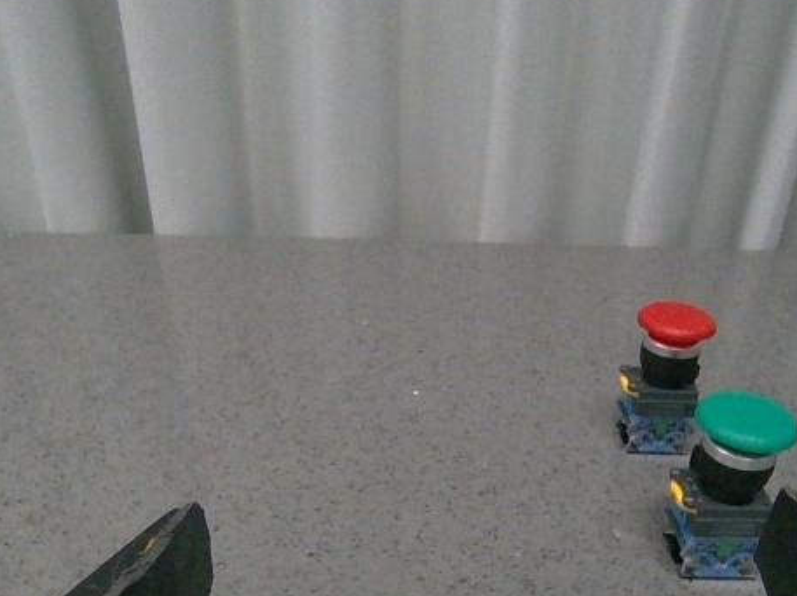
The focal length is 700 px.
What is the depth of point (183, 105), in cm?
63.0
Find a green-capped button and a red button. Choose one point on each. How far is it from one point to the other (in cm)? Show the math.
Green-capped button: pixel (750, 424), depth ≈ 26.6 cm
Red button: pixel (677, 325), depth ≈ 34.1 cm
Gap across the image ≈ 4.3 cm
Depth gap = 34.1 - 26.6 = 7.5 cm
Total distance = √(gap across the image² + depth gap²) = √(4.3² + 7.5²) = 8.6 cm
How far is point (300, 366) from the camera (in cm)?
45.5
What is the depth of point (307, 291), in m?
0.563
